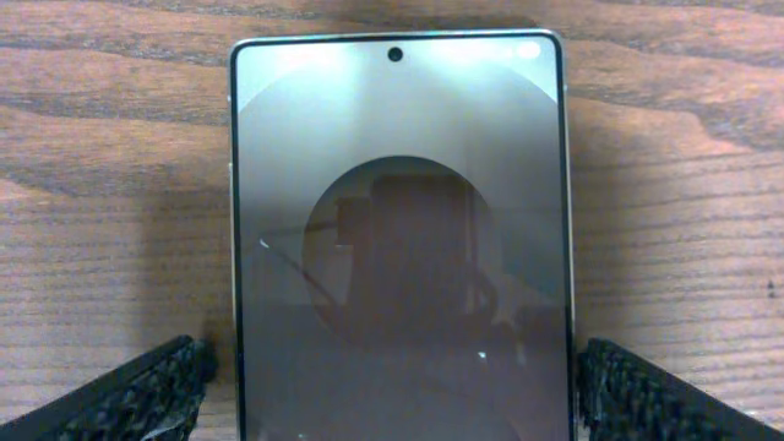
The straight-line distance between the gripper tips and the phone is 3.5 centimeters.
